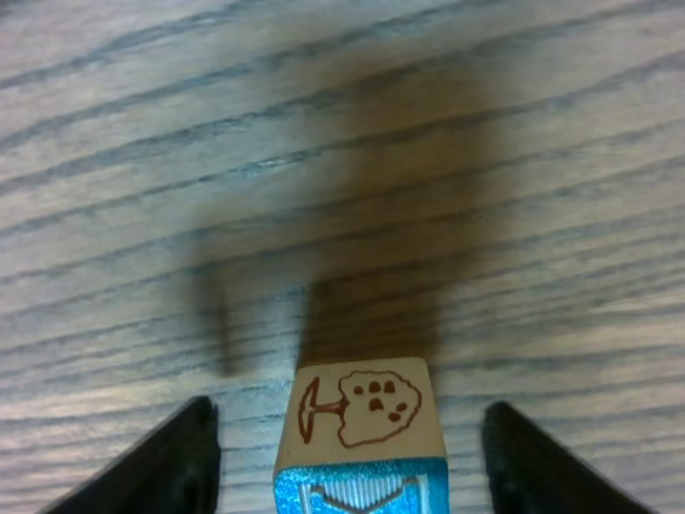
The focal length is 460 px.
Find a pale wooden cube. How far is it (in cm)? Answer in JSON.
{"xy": [361, 451], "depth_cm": 8.3}
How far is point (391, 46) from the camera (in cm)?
8.3
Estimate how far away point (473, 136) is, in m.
0.09
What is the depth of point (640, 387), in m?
0.11
